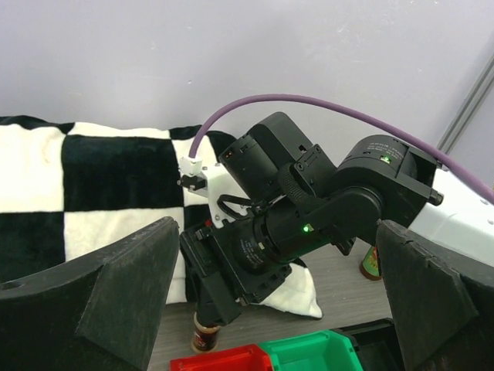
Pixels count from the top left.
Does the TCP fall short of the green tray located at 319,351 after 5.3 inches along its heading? Nope.
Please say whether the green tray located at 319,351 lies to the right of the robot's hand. Yep.
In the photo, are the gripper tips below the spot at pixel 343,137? Yep.
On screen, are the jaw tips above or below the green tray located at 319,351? Above.
